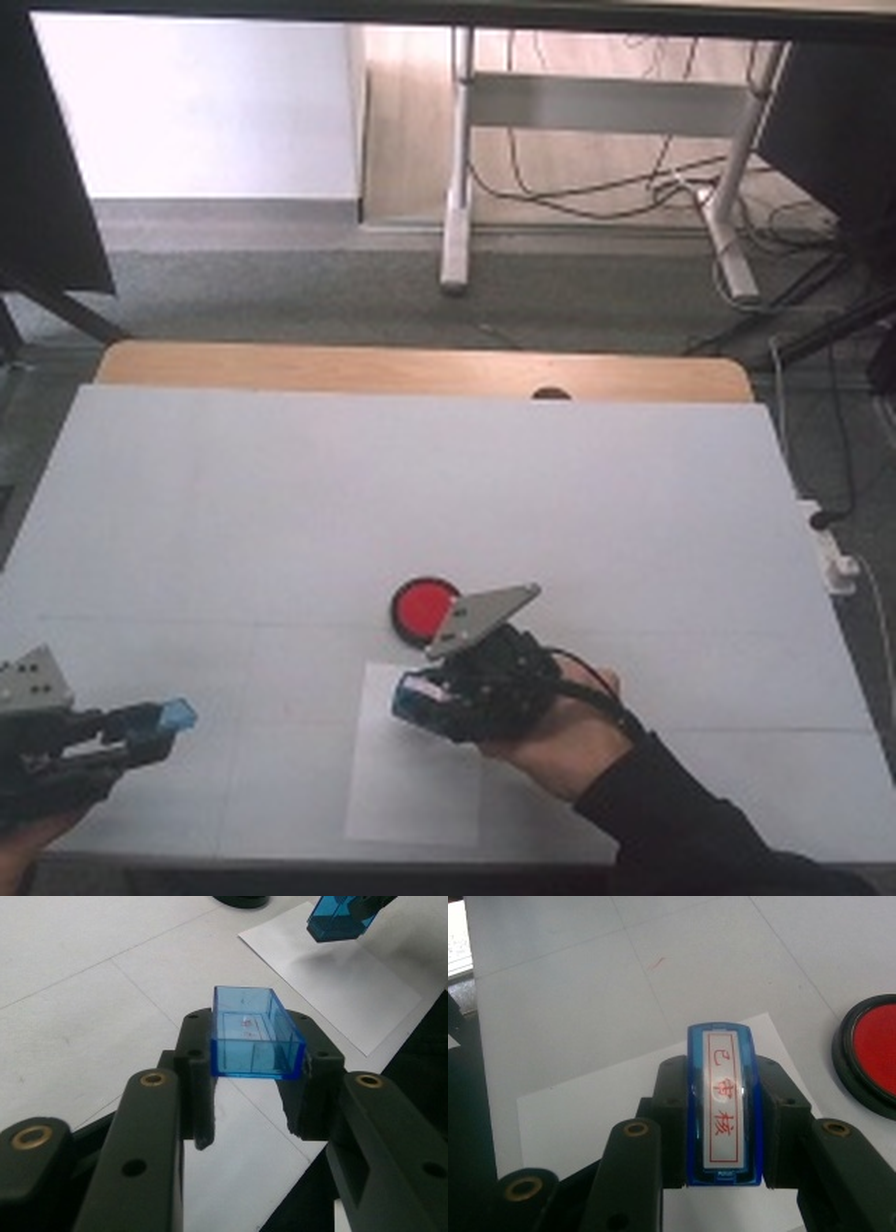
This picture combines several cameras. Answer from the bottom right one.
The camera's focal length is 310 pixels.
the blue stamp at (724, 1102) distance from viewpoint ... 8.3 cm
d(the point at (698, 1201), the blue stamp at (724, 1102)) ... 7.8 cm
the point at (657, 1141) range from camera ... 6.6 cm
farther from viewpoint the point at (739, 1063) vs the point at (654, 914) ... the point at (654, 914)
Euclidean distance the point at (630, 980) to the point at (654, 914) ... 6.0 cm
